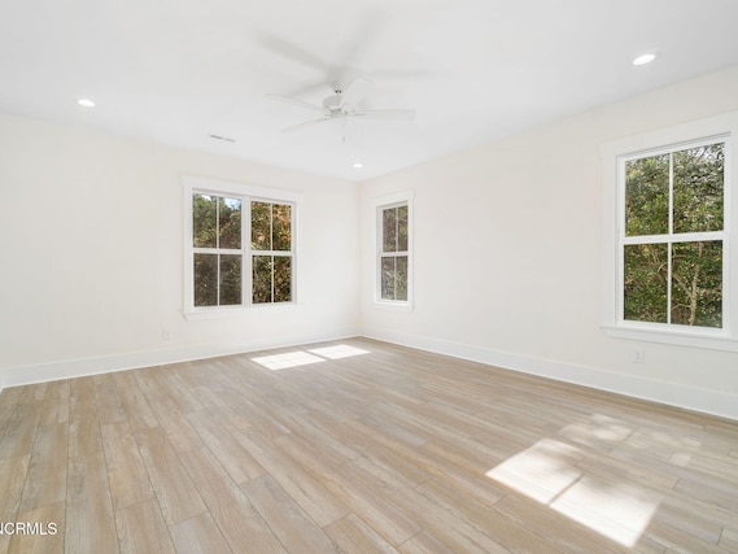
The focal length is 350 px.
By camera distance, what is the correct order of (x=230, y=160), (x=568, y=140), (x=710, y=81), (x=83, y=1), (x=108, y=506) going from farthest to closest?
(x=230, y=160) > (x=568, y=140) > (x=710, y=81) > (x=83, y=1) > (x=108, y=506)

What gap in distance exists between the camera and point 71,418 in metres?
2.72

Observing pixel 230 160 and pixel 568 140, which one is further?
pixel 230 160

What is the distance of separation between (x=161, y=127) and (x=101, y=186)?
98cm

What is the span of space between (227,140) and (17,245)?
244 centimetres

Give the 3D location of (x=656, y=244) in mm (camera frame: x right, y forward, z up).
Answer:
(2641, 3373, 301)

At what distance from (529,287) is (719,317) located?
1536 millimetres

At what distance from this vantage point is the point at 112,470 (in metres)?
2.01

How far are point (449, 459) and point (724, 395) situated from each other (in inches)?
96.6

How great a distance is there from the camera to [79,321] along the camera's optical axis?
3818mm

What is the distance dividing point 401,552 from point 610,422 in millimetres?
2202

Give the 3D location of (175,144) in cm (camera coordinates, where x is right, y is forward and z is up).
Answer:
(-245, 437, 167)

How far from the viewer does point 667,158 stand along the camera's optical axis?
332cm

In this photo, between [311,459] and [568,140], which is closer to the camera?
[311,459]

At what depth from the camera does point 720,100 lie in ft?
9.79

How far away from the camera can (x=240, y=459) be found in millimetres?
2161

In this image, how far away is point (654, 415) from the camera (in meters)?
2.96

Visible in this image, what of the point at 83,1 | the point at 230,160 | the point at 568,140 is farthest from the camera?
the point at 230,160

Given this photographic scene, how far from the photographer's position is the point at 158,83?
2.97m

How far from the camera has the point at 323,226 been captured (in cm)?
594

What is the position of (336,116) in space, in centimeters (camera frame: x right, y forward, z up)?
(-30, 319, 145)

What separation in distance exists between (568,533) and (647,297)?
268 cm

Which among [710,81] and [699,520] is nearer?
[699,520]
